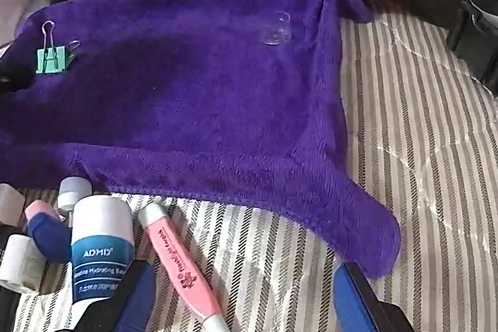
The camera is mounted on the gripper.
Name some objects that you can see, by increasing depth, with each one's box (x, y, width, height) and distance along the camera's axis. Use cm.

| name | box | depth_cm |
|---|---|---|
| white and blue bottle | [69, 195, 65, 133] | 17.5 |
| small white bottle | [56, 177, 36, 50] | 21.4 |

